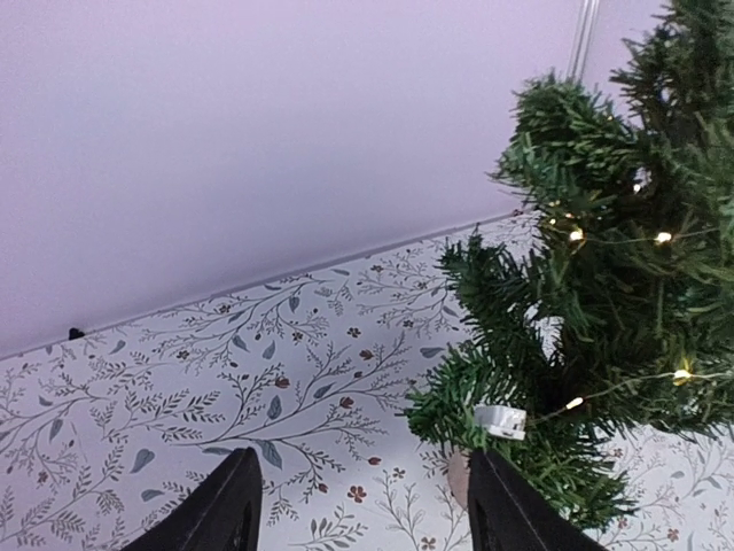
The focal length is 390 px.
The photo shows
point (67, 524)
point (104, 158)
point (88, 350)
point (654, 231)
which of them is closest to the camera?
point (654, 231)

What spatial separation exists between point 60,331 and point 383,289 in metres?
0.473

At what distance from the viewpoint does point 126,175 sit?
389 millimetres

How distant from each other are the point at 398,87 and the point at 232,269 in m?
0.358

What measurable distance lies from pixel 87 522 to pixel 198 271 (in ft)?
1.166

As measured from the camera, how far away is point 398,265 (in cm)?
61.8

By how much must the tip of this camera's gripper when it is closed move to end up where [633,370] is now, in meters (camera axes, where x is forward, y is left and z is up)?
(0.042, -0.115, 0.009)

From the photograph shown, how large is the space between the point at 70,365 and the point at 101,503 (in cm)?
19.4

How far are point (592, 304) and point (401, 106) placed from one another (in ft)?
1.583

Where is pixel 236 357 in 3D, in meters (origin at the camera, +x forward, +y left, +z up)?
(0.434, 0.148, -0.102)

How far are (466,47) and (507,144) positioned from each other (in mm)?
244

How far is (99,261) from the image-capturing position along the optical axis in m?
0.419

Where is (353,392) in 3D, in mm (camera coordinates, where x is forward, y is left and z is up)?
(413, 11, -133)

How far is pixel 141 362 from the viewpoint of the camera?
0.406 metres

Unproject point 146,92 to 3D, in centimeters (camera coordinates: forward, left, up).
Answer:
(35.3, 23.8, 19.4)

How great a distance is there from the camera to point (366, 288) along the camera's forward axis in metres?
0.562

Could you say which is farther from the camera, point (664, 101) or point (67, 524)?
point (67, 524)

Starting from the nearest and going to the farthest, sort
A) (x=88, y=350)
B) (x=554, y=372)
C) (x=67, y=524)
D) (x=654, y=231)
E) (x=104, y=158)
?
1. (x=654, y=231)
2. (x=554, y=372)
3. (x=67, y=524)
4. (x=104, y=158)
5. (x=88, y=350)

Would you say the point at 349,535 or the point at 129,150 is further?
the point at 129,150

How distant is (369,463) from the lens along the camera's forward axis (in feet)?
1.131

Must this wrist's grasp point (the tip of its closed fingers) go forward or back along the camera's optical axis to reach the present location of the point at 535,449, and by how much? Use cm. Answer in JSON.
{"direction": "forward", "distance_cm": 7.3}

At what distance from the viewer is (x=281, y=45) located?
408 millimetres

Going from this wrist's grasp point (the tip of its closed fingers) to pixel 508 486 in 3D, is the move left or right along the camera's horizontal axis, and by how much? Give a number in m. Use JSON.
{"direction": "right", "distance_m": 0.031}

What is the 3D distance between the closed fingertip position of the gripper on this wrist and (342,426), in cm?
30.3

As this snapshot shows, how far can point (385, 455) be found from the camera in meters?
0.353

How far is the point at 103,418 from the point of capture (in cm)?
33.5
